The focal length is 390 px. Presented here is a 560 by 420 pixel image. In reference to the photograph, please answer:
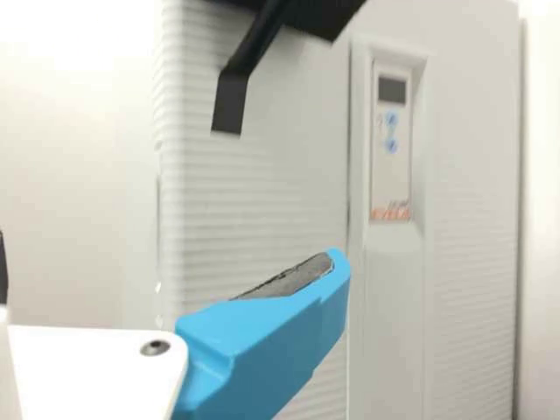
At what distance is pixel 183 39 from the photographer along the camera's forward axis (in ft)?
0.762

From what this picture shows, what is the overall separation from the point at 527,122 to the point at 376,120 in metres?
0.186

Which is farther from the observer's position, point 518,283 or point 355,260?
point 518,283

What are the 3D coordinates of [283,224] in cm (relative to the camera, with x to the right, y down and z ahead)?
(0.3, 1.0, 26.2)

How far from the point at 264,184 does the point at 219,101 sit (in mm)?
59

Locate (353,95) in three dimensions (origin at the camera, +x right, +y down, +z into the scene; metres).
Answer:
(0.053, -0.080, 0.280)

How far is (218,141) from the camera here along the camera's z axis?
0.795ft

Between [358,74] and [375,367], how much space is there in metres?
0.215

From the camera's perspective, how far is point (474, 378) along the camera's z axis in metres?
0.353

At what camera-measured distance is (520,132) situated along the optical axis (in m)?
0.384

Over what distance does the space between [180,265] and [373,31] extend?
213 millimetres

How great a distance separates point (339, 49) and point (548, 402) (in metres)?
0.370

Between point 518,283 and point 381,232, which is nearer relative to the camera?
point 381,232

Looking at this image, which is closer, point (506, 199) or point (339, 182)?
point (339, 182)

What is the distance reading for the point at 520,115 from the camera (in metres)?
0.382

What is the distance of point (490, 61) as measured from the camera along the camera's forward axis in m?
0.348

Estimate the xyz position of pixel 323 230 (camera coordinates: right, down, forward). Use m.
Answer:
(0.030, 0.015, 0.274)

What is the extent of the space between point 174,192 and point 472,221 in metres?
0.256

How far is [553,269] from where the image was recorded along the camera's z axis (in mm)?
361

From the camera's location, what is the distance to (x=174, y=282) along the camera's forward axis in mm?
238

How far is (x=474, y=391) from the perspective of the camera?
35.4 cm
